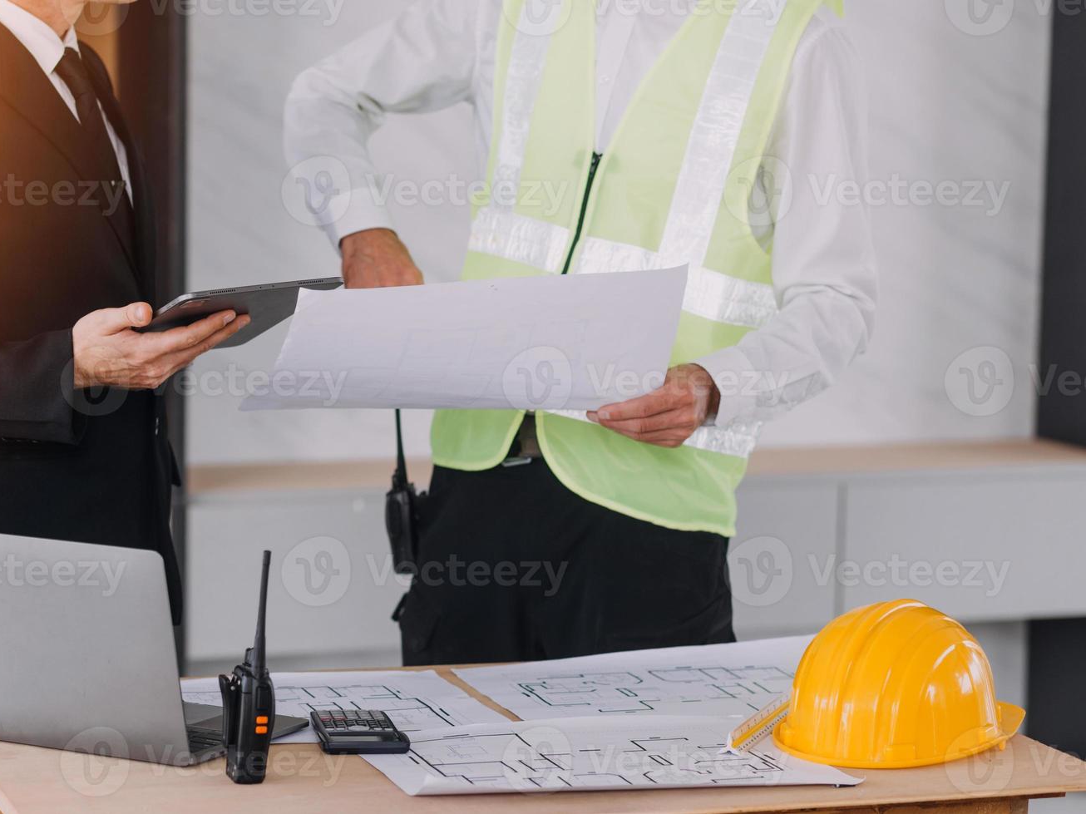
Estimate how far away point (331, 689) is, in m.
5.06
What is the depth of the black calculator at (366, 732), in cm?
486.1
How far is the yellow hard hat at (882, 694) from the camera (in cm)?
482.7
